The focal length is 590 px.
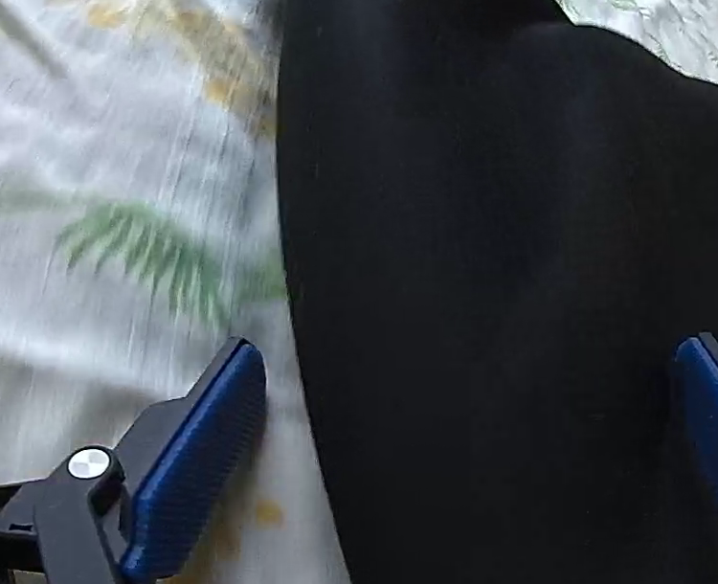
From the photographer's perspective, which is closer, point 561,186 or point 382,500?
point 382,500

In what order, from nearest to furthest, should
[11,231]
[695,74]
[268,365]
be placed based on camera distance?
[11,231] < [268,365] < [695,74]

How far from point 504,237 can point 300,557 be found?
78 mm

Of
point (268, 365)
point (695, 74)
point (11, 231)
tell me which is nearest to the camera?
point (11, 231)

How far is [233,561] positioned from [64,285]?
0.060 metres

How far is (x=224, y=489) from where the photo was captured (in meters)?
0.109

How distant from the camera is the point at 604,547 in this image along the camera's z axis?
0.355 ft

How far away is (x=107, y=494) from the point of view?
3.03 inches

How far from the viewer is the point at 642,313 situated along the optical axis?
0.121 m

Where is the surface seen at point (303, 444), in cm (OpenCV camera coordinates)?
(-1.2, 3.2, 12.1)

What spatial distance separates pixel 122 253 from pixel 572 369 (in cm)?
9.1

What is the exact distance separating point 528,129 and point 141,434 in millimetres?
104

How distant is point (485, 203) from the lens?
0.116 meters

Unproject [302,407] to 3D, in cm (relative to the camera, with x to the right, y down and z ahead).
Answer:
(-1.2, 2.4, 12.3)

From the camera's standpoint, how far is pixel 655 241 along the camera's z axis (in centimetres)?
13.4

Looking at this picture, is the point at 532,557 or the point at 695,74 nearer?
the point at 532,557

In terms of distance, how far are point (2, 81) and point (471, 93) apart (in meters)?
0.106

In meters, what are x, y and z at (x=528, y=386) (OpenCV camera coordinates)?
(0.031, 0.018, 0.108)

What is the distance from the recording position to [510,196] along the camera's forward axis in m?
0.120

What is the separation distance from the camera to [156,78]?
5.00 inches

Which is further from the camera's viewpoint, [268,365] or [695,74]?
[695,74]

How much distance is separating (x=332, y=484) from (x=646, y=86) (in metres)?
0.145

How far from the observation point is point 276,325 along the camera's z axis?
12.7cm
